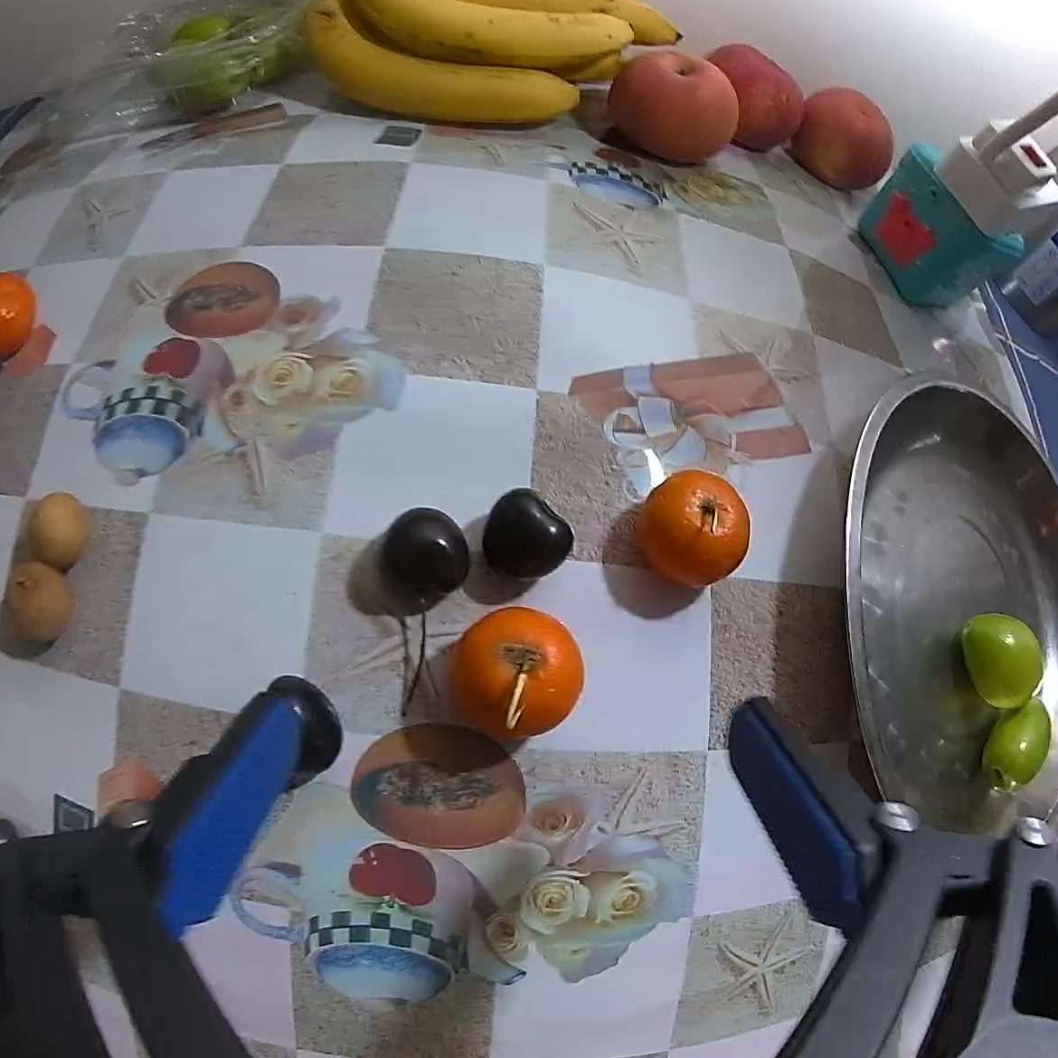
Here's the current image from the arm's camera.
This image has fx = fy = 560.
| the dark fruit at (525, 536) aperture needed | 2.6 cm |
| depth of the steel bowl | 21.5 cm |
